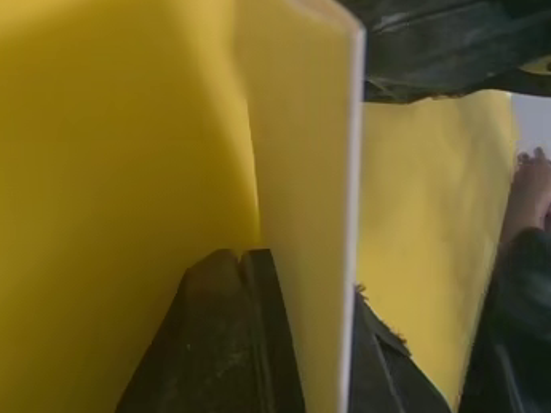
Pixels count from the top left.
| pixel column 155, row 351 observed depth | 7 cm |
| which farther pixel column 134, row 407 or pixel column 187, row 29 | pixel column 187, row 29 |
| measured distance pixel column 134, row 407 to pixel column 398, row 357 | 3 cm |
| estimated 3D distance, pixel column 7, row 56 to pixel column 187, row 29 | 4 cm |
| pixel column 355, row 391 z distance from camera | 6 cm |
